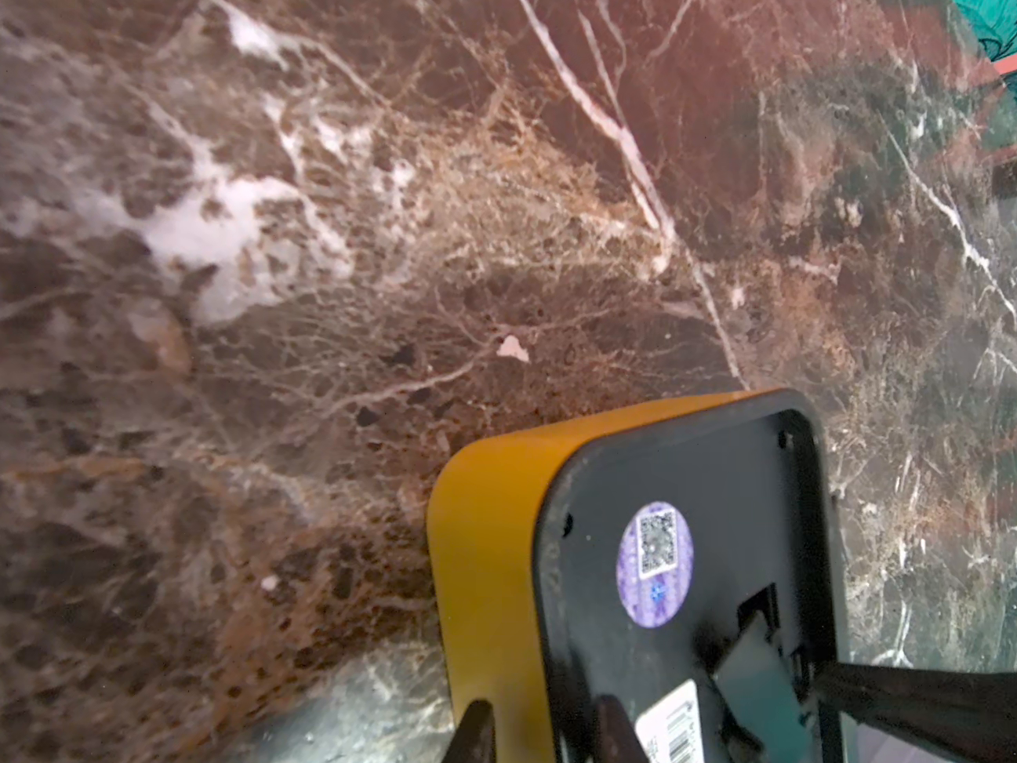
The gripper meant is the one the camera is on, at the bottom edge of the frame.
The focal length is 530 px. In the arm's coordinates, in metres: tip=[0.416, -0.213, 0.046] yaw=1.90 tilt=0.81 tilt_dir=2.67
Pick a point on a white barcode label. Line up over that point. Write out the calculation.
White barcode label: pixel (670, 732)
Going straight down, the gripper lands at: (539, 725)
Offset right in the image ~ 0.031 m
Offset up in the image ~ -0.008 m
Image right, in the arm's axes = (cos(yaw), sin(yaw)) = (cos(1.90), sin(1.90)) = (-0.323, 0.946)
Image up, in the arm's axes = (-sin(yaw), cos(yaw)) = (-0.946, -0.323)
Move = offset right * image right + offset up * image up = 0.031 * (-0.323, 0.946) + (-0.008) * (-0.946, -0.323) = (-0.002, 0.032) m
Target = tip + move = (0.416, -0.213) + (-0.002, 0.032) = (0.414, -0.181) m
Distance to move = sqrt((-0.002)**2 + 0.032**2) = 0.032 m
Lined up to begin with (within 0.02 m)? 0.032 >= 0.02, so no
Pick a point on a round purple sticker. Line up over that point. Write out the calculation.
Round purple sticker: pixel (654, 569)
Going straight down, the gripper lands at: (539, 725)
Offset right in the image ~ 0.025 m
Offset up in the image ~ 0.024 m
Image right, in the arm's axes = (cos(yaw), sin(yaw)) = (cos(1.90), sin(1.90)) = (-0.323, 0.946)
Image up, in the arm's axes = (-sin(yaw), cos(yaw)) = (-0.946, -0.323)
Move = offset right * image right + offset up * image up = 0.025 * (-0.323, 0.946) + 0.024 * (-0.946, -0.323) = (-0.031, 0.016) m
Target = tip + move = (0.416, -0.213) + (-0.031, 0.016) = (0.385, -0.197) m
Distance to move = sqrt((-0.031)**2 + 0.016**2) = 0.035 m
Lined up to begin with (within 0.02 m)? 0.035 >= 0.02, so no
